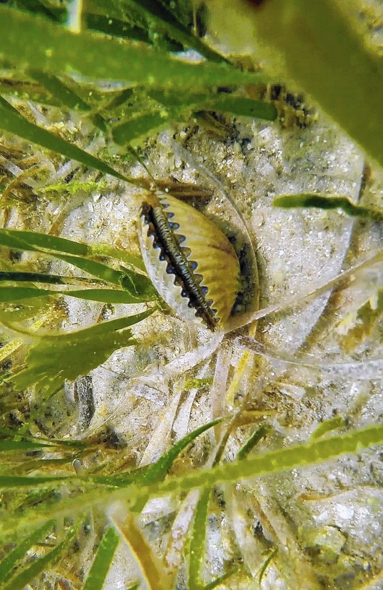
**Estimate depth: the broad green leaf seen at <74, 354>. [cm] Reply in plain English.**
The photo places the broad green leaf seen at <74, 354> at a depth of 18.2 cm.

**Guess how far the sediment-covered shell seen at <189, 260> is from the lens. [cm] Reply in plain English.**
The sediment-covered shell seen at <189, 260> is at a depth of 16.3 cm.

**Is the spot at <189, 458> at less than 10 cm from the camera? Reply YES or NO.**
NO.

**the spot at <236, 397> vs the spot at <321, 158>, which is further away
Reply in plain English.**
As for the spot at <236, 397> and the spot at <321, 158>, the farther away is the spot at <236, 397>.

